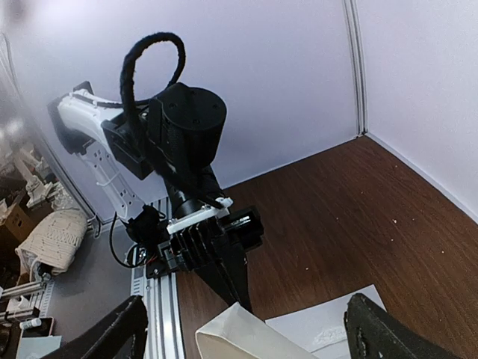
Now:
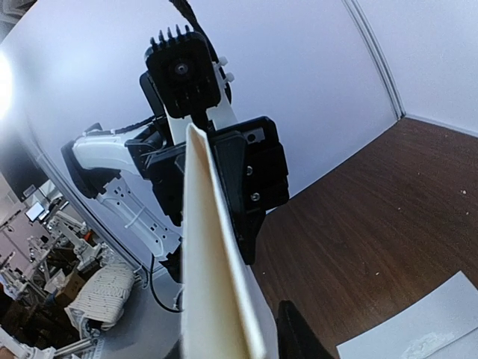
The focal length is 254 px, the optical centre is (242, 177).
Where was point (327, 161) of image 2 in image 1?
[285, 154]
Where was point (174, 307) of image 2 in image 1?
[125, 262]
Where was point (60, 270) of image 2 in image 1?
[3, 200]
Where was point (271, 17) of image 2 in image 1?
[274, 14]
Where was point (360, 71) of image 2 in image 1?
[338, 84]
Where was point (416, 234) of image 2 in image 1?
[346, 244]
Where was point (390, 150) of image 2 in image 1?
[343, 163]
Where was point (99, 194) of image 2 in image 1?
[79, 154]
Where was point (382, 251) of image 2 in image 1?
[314, 251]
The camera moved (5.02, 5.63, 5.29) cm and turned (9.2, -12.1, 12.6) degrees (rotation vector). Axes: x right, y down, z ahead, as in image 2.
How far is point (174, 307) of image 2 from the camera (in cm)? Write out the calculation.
In image 1: (125, 262)
Lens distortion: too large to triangulate
Depth by eye ≈ 57.7 cm
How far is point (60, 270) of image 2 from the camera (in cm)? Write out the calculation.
In image 1: (3, 200)
Lens distortion: too large to triangulate
Depth by eye ≈ 245.3 cm
